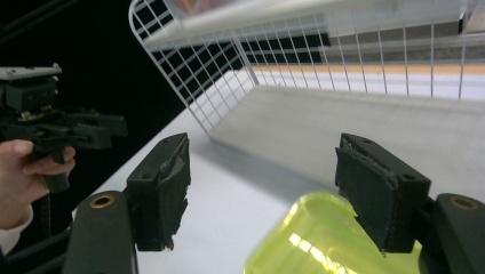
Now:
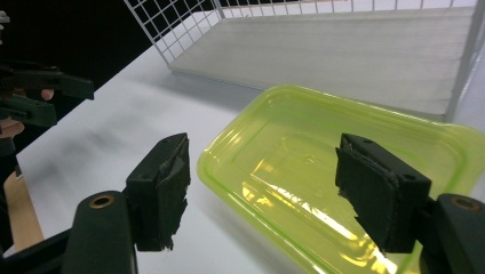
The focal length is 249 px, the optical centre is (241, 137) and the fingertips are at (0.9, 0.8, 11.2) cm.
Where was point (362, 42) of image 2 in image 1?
[398, 134]
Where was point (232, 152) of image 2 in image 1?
[274, 267]
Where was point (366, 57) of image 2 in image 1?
[404, 153]
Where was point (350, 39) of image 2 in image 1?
[386, 128]
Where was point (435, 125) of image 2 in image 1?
out of view
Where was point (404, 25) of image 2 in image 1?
[442, 118]
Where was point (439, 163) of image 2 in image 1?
out of view
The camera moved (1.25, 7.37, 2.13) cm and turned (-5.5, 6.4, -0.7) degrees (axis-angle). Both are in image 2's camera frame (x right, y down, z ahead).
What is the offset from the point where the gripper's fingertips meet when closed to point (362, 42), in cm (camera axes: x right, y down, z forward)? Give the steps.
Same point in image 1: (398, 134)
Lens distortion: small
Corrected for the turn = (398, 134) rotated by (5.5, -6.4, 0.7) degrees = (362, 113)
Shift in y = 113 − 42 = 71 px
Pixels from centre = 113 − 137 = -24 px
Depth = (focal length × move down − pixels from centre × move ahead) ÷ shift = (249 × 7.37 − (-24) × 2.13) ÷ 71 = (1835.13 − (-51.12)) ÷ 71 = 1886.25 ÷ 71 = 26.6 cm
Right of the camera ≈ 13.0 cm
Down from the camera ≈ -10.3 cm
Offset = (right, down, depth) − fingertips = (13.0, -10.3, 26.6) − (0.9, 0.8, 11.2) = (12.1, -11.1, 15.4) cm
Between the fingers? no
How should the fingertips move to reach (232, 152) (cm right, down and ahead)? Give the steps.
Same point in image 1: (274, 267)
Lens distortion: small
Corrected for the turn = (274, 267) rotated by (5.5, -6.4, 0.7) degrees = (244, 237)
Shift in y = 237 − 152 = 85 px
Pixels from centre = 237 − 137 = 100 px
Depth = (focal length × move down − pixels from centre × move ahead) ÷ shift = (249 × 7.37 − 100 × 2.13) ÷ 85 = (1835.13 − 213) ÷ 85 = 1622.13 ÷ 85 = 19.1 cm
Right of the camera = (x − centre x) × depth ÷ focal length = (232 − 241) × 19.1 ÷ 249 = -0.7 cm
Down from the camera = (y − centre y) × depth ÷ focal length = (152 − 137) × 19.1 ÷ 249 = 1.2 cm
Offset = (right, down, depth) − fingertips = (-0.7, 1.2, 19.1) − (0.9, 0.8, 11.2) = (-1.6, 0.4, 7.9) cm
Between the fingers? no
